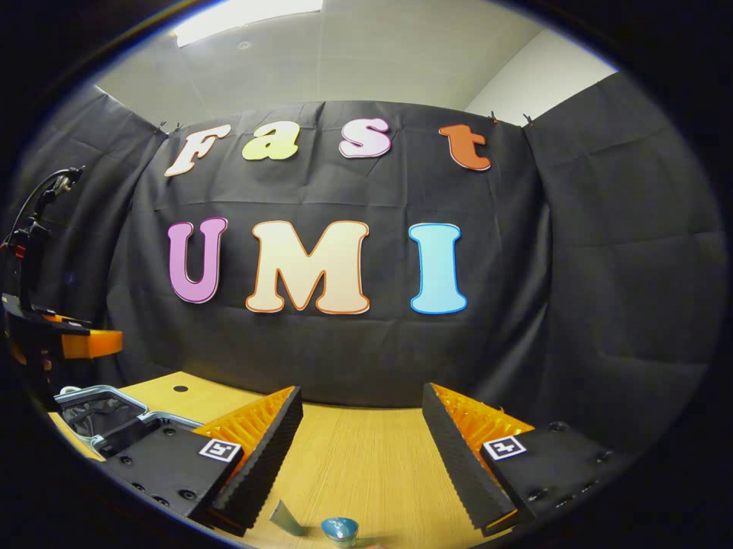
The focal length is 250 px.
- From the camera's viewpoint, is pixel (x=569, y=311) closer in than pixel (x=185, y=174)? Yes or no?
- Yes
- distance camera pixel (x=243, y=319)
- 66.0 centimetres
- Need to know how much deeper pixel (x=401, y=110) is than pixel (x=302, y=367).
- 16.4 centimetres
- please estimate depth for pixel (x=364, y=325)
- 67.1 centimetres
